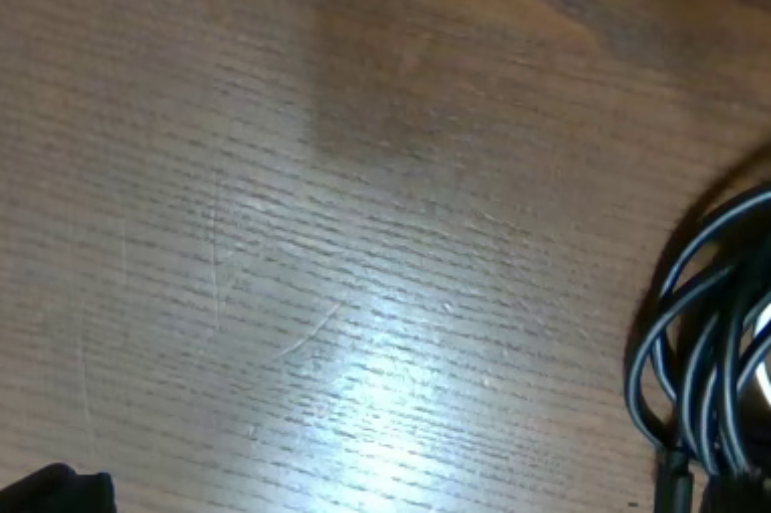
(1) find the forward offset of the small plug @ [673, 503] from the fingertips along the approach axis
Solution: Approximately 71 millimetres.
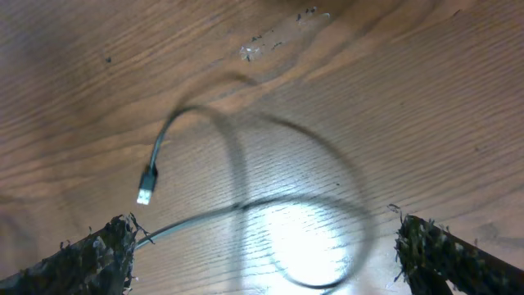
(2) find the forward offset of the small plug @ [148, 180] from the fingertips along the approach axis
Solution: Approximately 164 millimetres.
